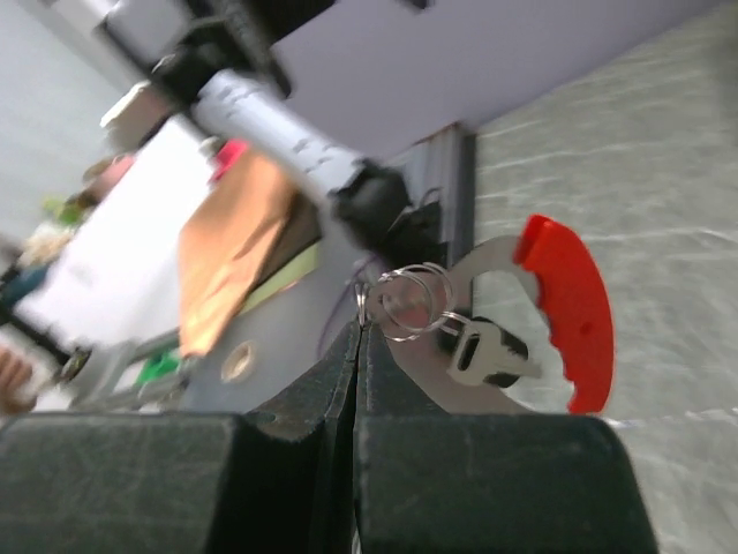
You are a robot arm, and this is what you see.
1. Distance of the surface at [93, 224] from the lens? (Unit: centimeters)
Estimated at 219.6 centimeters.
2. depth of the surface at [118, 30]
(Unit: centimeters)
Roughly 45.6 centimeters from the viewpoint.
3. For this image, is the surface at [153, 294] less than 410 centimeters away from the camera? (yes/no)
Yes.
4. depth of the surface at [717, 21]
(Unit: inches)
Depth: 20.9 inches.
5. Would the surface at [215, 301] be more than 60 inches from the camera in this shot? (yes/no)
No.
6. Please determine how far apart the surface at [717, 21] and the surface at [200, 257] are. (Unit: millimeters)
Just about 908 millimeters.
